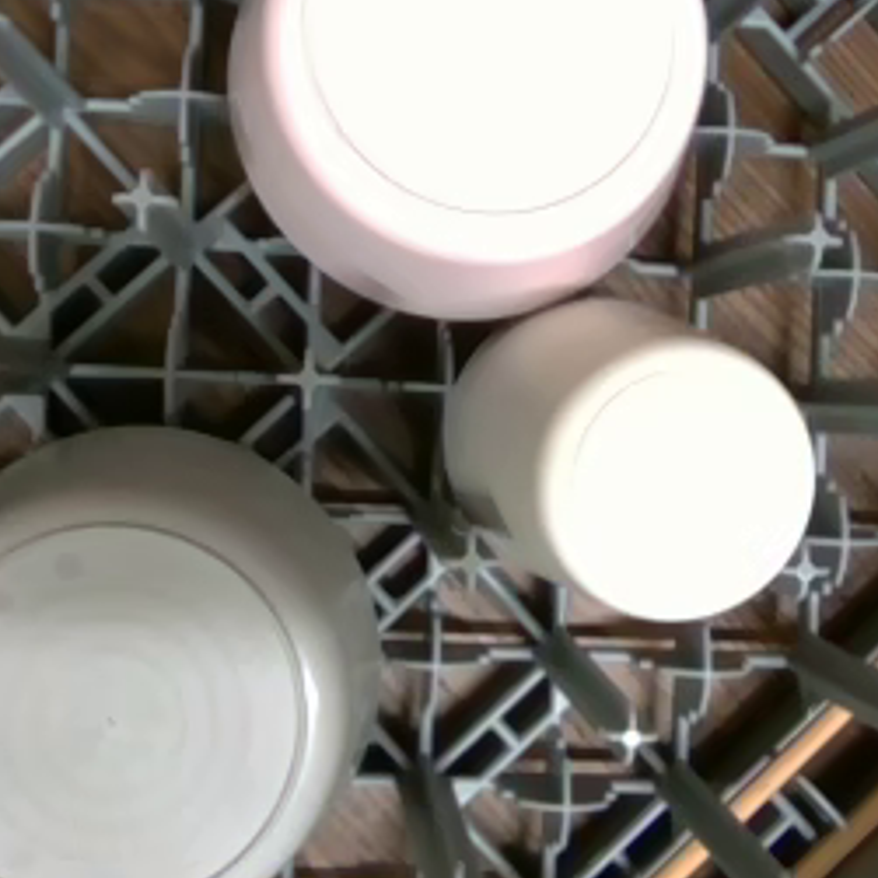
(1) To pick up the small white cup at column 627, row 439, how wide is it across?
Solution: about 55 mm
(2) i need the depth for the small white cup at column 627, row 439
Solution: about 223 mm
